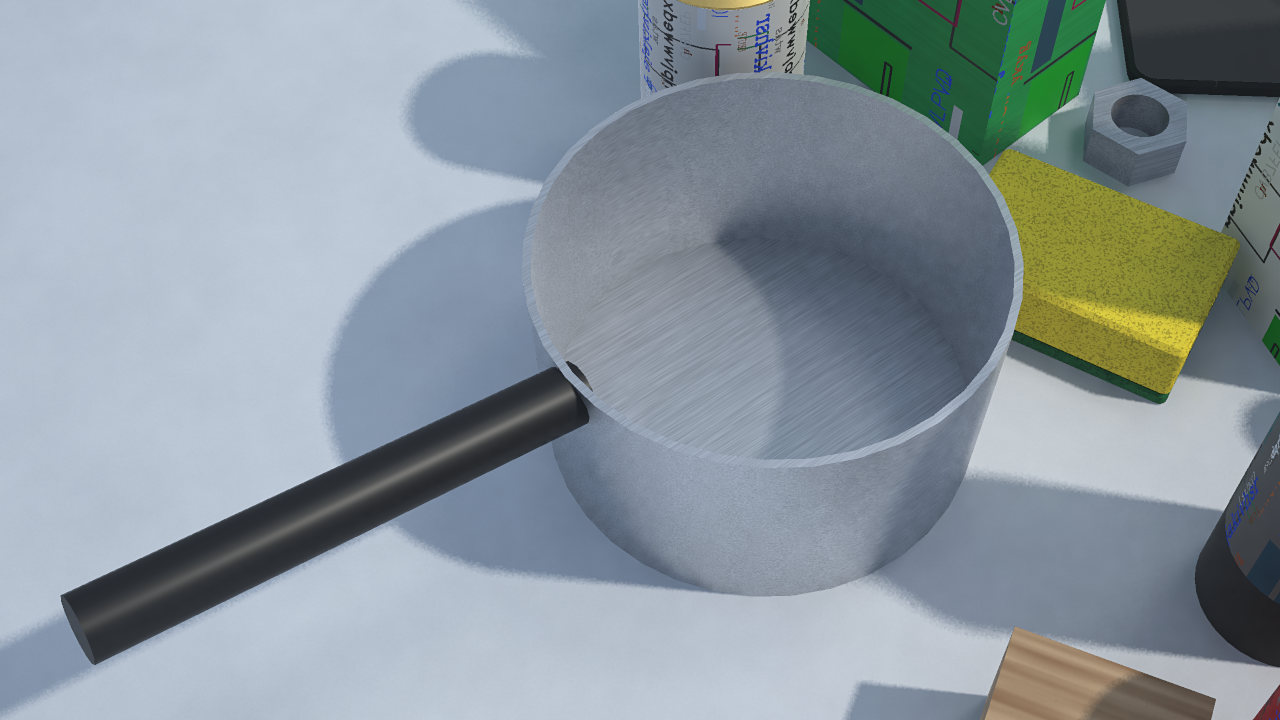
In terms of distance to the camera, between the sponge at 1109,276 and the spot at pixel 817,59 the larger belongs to the spot at pixel 817,59.
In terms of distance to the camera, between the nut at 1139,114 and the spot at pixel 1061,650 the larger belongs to the nut at 1139,114.
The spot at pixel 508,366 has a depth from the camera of 643 mm.
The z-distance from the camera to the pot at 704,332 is 646 mm.
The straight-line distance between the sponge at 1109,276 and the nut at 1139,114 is 116 mm.
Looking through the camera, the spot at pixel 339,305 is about 662 mm away.
